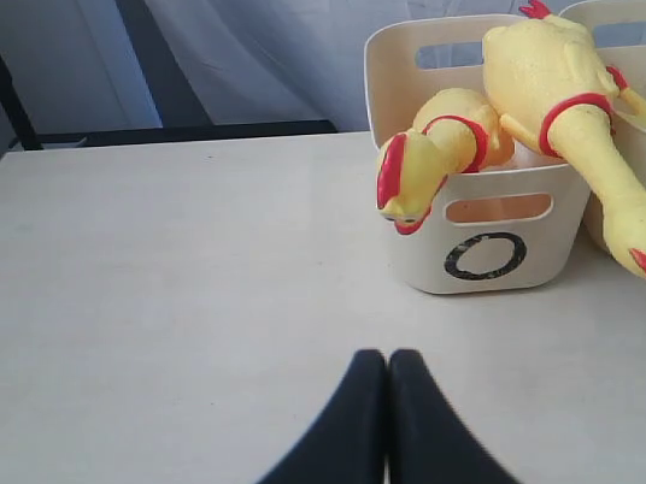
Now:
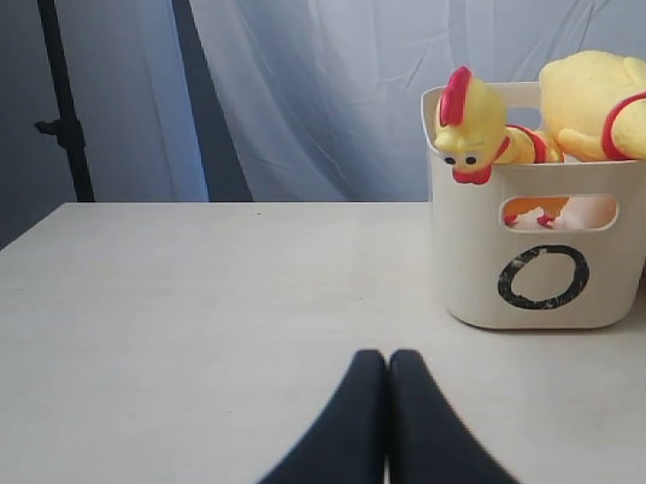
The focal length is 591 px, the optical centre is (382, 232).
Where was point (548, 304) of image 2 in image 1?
[490, 275]
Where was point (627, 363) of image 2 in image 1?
[558, 322]
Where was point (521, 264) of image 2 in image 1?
[465, 248]
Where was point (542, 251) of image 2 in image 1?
[484, 237]
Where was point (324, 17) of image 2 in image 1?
out of view
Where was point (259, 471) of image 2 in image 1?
[246, 461]
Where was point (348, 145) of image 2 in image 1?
[294, 51]
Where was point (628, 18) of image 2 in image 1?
out of view
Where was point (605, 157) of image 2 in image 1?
[543, 153]
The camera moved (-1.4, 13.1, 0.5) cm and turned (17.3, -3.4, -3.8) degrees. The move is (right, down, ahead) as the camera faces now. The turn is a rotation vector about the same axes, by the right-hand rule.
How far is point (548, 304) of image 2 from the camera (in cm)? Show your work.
Same point in image 1: (490, 275)
Lens distortion: small
Without the rotation = (490, 275) rotated by (-17.3, 3.4, 3.8) degrees = (527, 475)
Shift in y = 475 − 304 = 171 px
Pixels from centre = 475 − 232 = 243 px
Depth = (focal length × move down − pixels from centre × move ahead) / shift = (591 × 13.1 − 243 × 0.5) / 171 = (7742.1 − 121.5) / 171 = 7620.6 / 171 = 44.6 cm
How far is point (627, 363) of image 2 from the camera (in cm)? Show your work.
Same point in image 1: (558, 322)
Lens distortion: small
Without the rotation = (558, 322) rotated by (-17.3, 3.4, 3.8) degrees = (604, 539)
Shift in y = 539 − 363 = 176 px
Pixels from centre = 539 − 232 = 307 px
Depth = (focal length × move down − pixels from centre × move ahead) / shift = (591 × 13.1 − 307 × 0.5) / 176 = (7742.1 − 153.5) / 176 = 7588.6 / 176 = 43.1 cm
